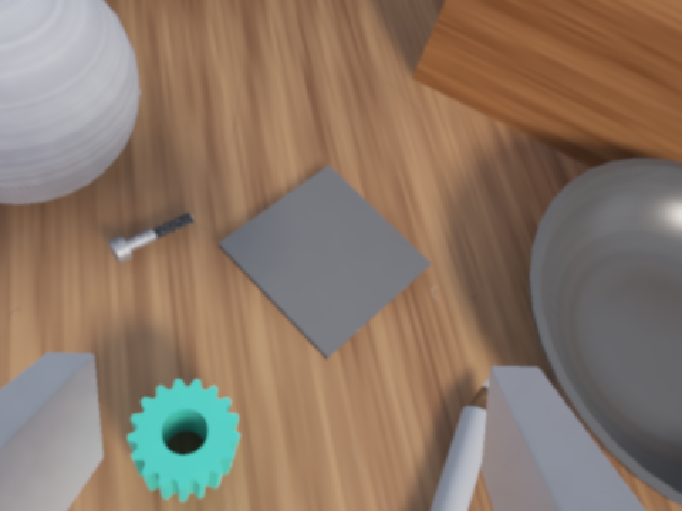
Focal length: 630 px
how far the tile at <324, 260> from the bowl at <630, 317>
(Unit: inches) 4.2
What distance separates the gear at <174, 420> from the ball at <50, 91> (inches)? 3.3
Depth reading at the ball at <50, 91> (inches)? 5.8
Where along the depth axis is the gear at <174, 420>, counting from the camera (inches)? 6.2
